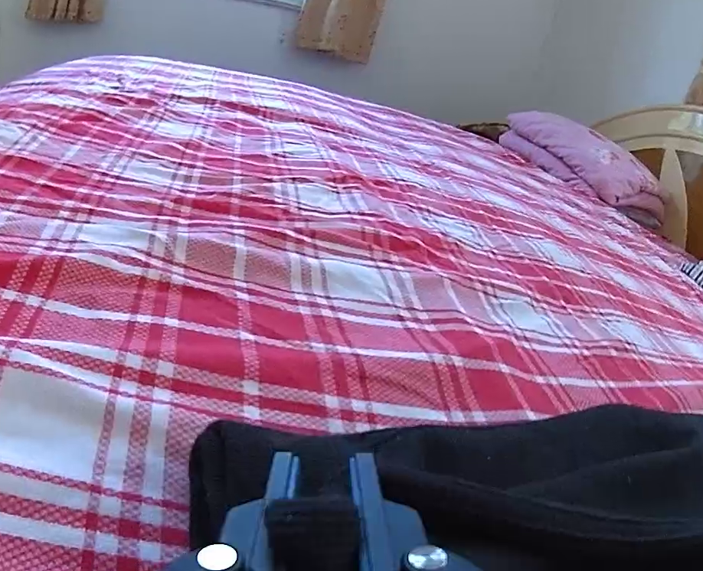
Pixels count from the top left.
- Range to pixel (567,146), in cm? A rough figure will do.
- Estimated at 137 cm.
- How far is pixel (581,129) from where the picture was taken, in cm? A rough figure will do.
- Roughly 142 cm.
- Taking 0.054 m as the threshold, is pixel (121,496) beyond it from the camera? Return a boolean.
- true
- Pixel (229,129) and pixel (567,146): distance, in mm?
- They're about 1190 mm apart.
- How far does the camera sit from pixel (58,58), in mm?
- The camera is 1724 mm from pixel (58,58).
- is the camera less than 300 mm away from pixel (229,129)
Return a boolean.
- false
